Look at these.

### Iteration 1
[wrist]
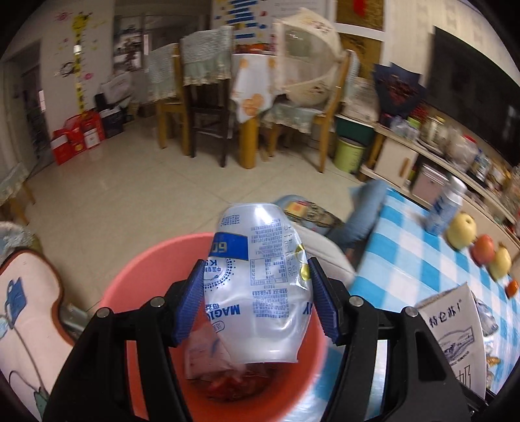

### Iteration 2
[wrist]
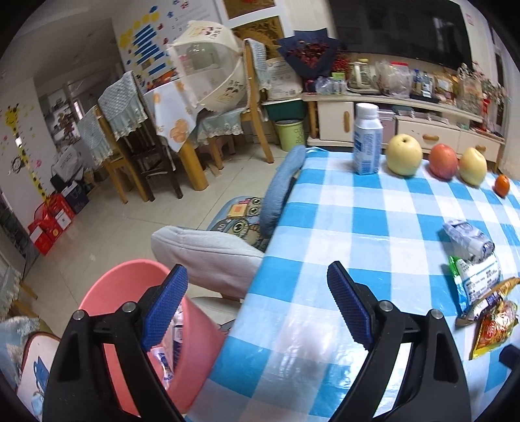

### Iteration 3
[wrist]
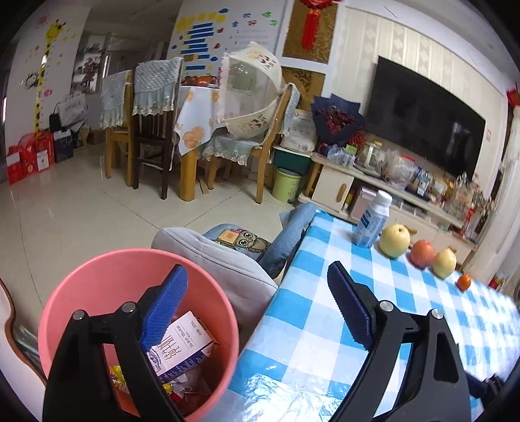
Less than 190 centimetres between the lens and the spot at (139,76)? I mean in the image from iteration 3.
yes

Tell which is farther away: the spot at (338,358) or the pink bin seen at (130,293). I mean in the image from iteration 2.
the pink bin seen at (130,293)

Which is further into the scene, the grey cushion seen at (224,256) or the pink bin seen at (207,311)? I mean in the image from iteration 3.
the grey cushion

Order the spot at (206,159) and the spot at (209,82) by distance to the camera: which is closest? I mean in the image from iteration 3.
the spot at (209,82)

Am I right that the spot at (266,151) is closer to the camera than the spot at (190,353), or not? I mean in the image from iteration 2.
no

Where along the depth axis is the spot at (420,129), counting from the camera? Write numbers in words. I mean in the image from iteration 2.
ninety-two centimetres

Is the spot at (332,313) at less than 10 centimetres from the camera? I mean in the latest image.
no

